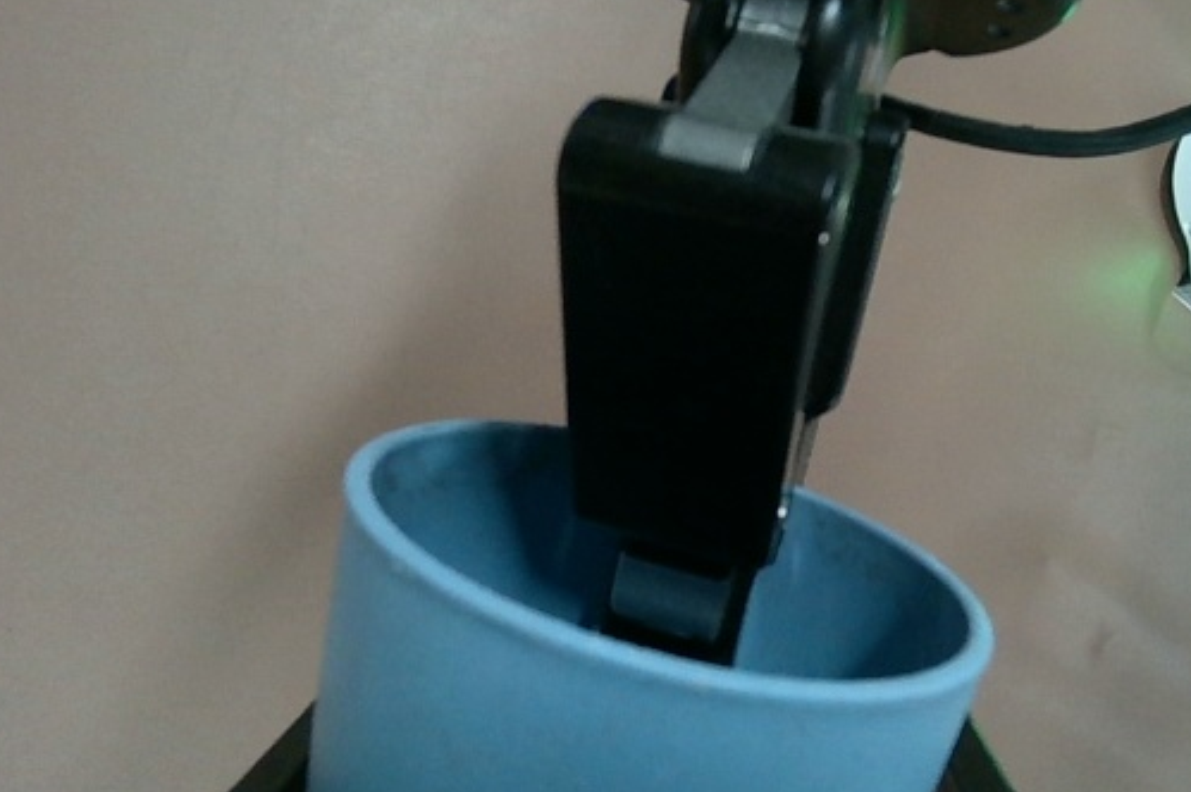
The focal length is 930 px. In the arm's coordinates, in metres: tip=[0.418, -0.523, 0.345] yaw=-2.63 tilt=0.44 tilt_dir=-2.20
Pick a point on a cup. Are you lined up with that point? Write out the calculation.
Cup: pixel (648, 778)
Going straight down, the gripper lands at: (641, 753)
Error right in the picture ≈ -0.022 m
Error up in the picture ≈ 0.017 m, ignoring height (the point only appears below the landing spot because of the viewpoint)
Picture right, in the arm's axes = (cos(yaw), sin(yaw)) = (cos(-2.63), sin(-2.63)) = (-0.872, -0.490)
Picture up, in the arm's axes = (-sin(yaw), cos(yaw)) = (0.490, -0.872)
Move = error right · picture right + error up · picture up = -0.022 · (-0.872, -0.490) + 0.017 · (0.490, -0.872) = (0.028, -0.004) m
Goal = tip + move = (0.418, -0.523) + (0.028, -0.004) = (0.446, -0.527) m
Distance to move = √(0.028² + (-0.004)²) = 0.028 m
Lined up (within 0.02 m)? 0.028 ≥ 0.02, so no
